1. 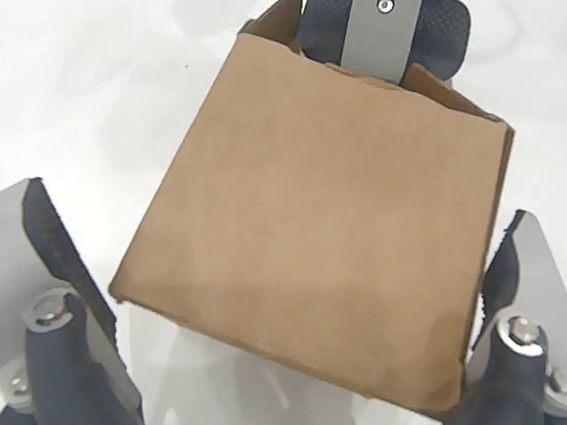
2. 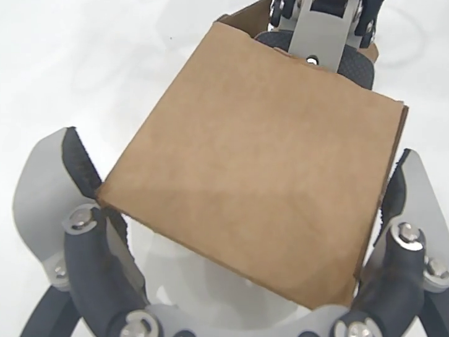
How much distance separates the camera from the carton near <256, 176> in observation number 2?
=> about 92mm
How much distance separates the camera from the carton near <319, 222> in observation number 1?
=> about 102mm
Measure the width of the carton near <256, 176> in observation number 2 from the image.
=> about 80mm
